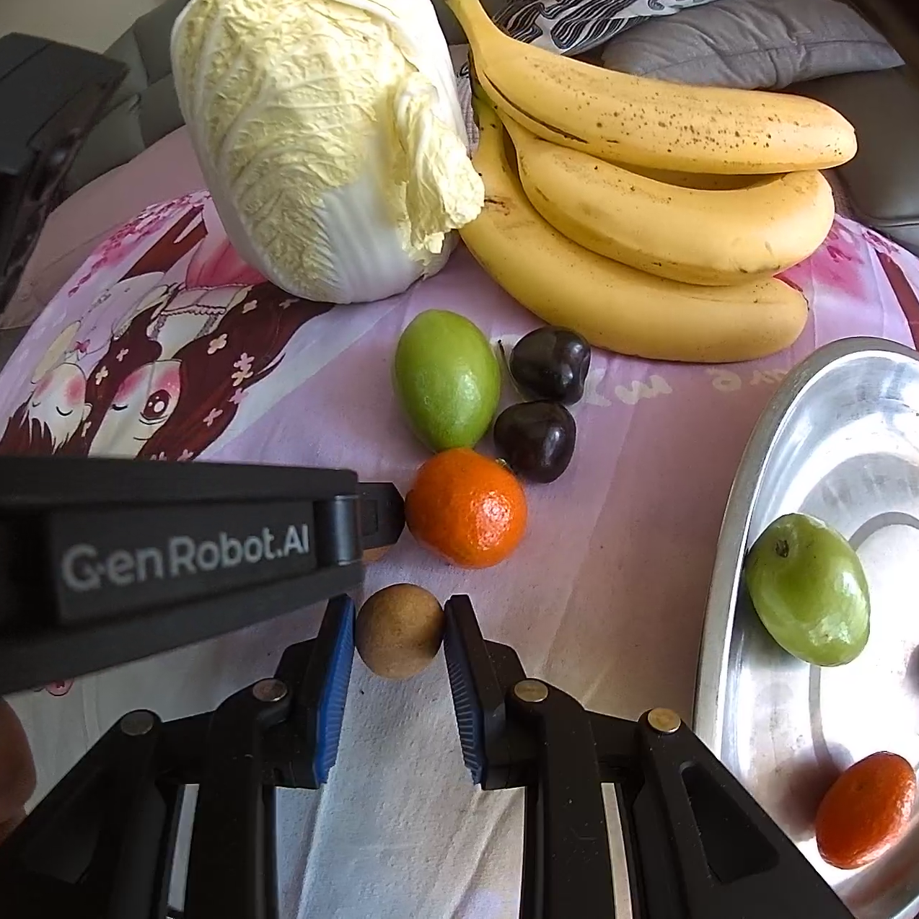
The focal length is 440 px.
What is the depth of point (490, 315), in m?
0.178
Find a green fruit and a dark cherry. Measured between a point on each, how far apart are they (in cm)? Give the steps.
Green fruit: at (448, 376), depth: about 14.0 cm
Dark cherry: at (531, 432), depth: about 13.9 cm
Gap across the image: about 3.3 cm
Depth gap = 14.0 - 13.9 = 0.1 cm
Straight-line distance = sqrt(gap across the image^2 + depth gap^2) = sqrt(3.3^2 + 0.1^2) = 3.3 cm
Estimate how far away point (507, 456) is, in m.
0.146
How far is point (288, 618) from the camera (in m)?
0.152
